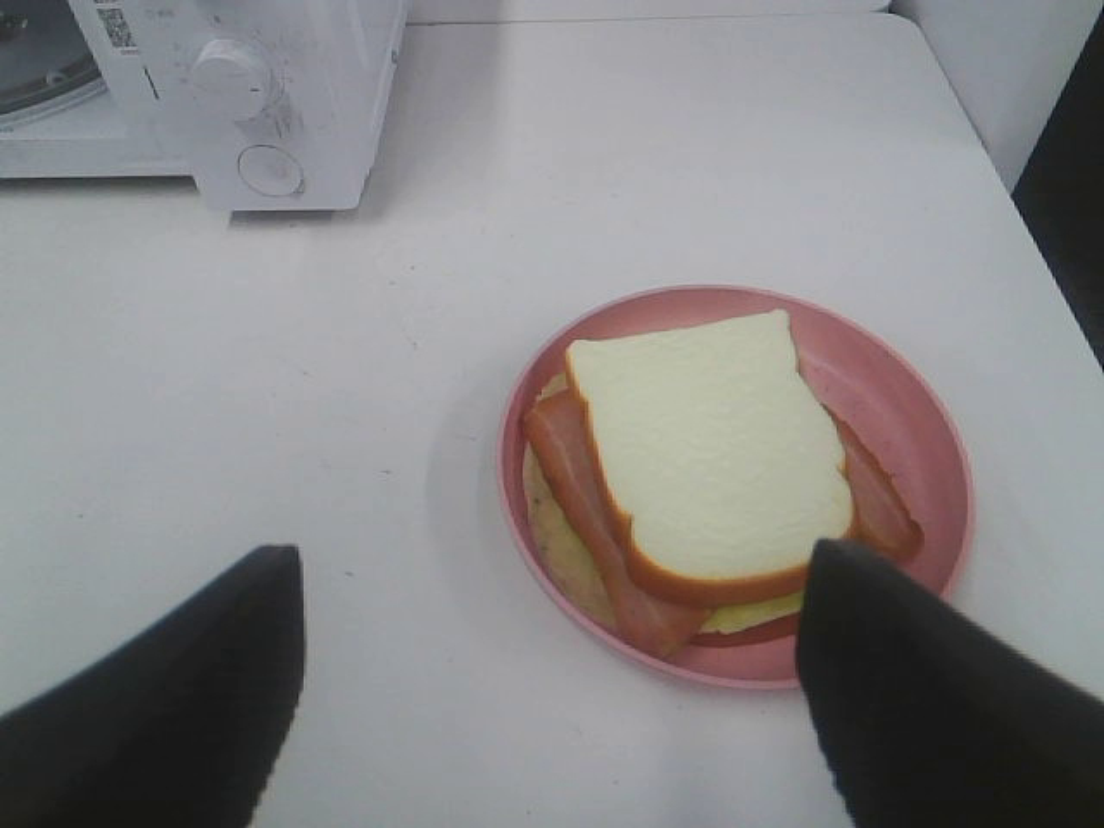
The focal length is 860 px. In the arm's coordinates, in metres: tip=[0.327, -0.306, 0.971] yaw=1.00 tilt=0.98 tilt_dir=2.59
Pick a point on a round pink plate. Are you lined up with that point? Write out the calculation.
Round pink plate: pixel (897, 406)
Where the gripper would land, going straight down: below the image
Offset right in the image ≈ 0.169 m
Offset up in the image ≈ 0.187 m
Image right, in the arm's axes = (cos(yaw), sin(yaw)) = (cos(1.00), sin(1.00)) = (0.540, 0.841)
Image up, in the arm's axes = (-sin(yaw), cos(yaw)) = (-0.841, 0.540)
Move = offset right · image right + offset up · image up = 0.169 · (0.540, 0.841) + 0.187 · (-0.841, 0.540) = (-0.066, 0.243) m
Goal = tip + move = (0.327, -0.306) + (-0.066, 0.243) = (0.261, -0.063) m
Distance to move = √((-0.066)² + 0.243²) = 0.252 m
Lined up (within 0.02 m)? 0.252 ≥ 0.02, so no
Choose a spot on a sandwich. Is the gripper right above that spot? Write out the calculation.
Sandwich: pixel (708, 457)
Where the gripper would land, going straight down: below the image
Offset right in the image ≈ 0.066 m
Offset up in the image ≈ 0.139 m
Image right, in the arm's axes = (cos(yaw), sin(yaw)) = (cos(1.00), sin(1.00)) = (0.540, 0.841)
Image up, in the arm's axes = (-sin(yaw), cos(yaw)) = (-0.841, 0.540)
Move = offset right · image right + offset up · image up = 0.066 · (0.540, 0.841) + 0.139 · (-0.841, 0.540) = (-0.081, 0.131) m
Goal = tip + move = (0.327, -0.306) + (-0.081, 0.131) = (0.246, -0.175) m
Distance to move = √((-0.081)² + 0.131²) = 0.154 m
Lined up (within 0.02 m)? 0.154 ≥ 0.02, so no
